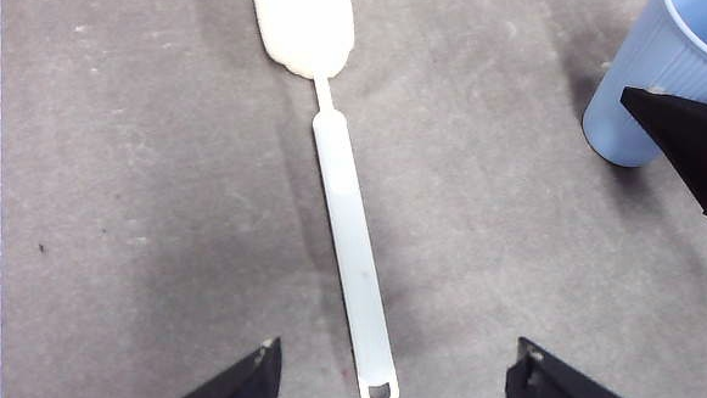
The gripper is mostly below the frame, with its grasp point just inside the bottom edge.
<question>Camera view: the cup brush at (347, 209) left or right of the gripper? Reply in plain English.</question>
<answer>Relative to my fingers, the cup brush at (347, 209) is on my left.</answer>
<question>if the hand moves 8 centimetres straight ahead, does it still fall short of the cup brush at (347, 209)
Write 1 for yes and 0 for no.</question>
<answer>1</answer>
